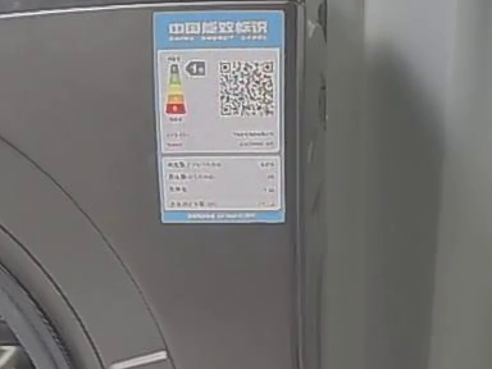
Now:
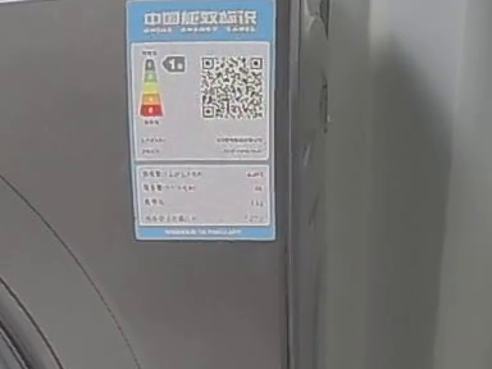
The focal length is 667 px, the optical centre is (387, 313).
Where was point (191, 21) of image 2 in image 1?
[211, 30]
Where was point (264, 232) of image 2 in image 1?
[276, 216]
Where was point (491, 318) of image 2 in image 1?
[484, 308]
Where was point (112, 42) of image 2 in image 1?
[140, 49]
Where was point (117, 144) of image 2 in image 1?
[144, 138]
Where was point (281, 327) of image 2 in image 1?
[290, 300]
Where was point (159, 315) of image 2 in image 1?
[181, 291]
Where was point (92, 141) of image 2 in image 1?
[123, 136]
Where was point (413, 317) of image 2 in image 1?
[409, 307]
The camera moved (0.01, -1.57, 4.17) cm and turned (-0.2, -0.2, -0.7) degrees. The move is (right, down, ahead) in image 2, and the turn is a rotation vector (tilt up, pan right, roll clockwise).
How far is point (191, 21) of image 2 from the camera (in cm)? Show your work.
Match in image 1: (211, 30)
Lens distortion: too large to triangulate
Estimated depth ≈ 26.9 cm
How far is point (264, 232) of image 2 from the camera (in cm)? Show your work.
Match in image 1: (276, 216)
Lens distortion: small
Corrected for the turn = (276, 216) rotated by (0.2, 0.2, 0.7) degrees = (280, 212)
Disparity in y = 212 - 232 = -20 px
Pixels from centre = 212 - 313 = -101 px
Depth = (focal length × move down - pixels from centre × move ahead) / disparity = (667 × (-1.57) - (-101) × 4.17) / (-20) = (-1047.19 - (-421.17)) / (-20) = -626.02 / (-20) = 31.3 cm
